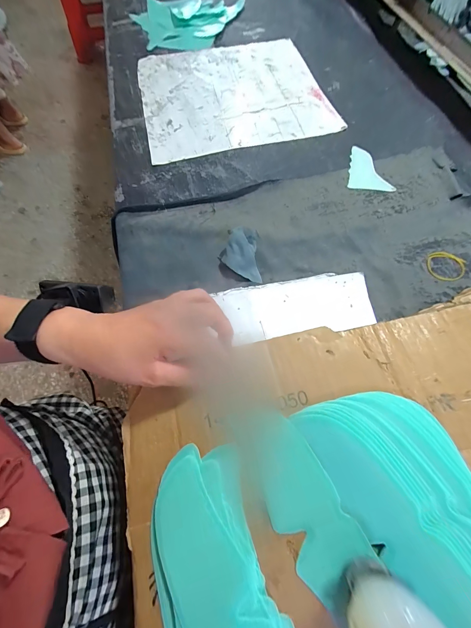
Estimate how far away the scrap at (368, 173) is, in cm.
43.1
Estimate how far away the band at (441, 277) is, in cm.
35.5
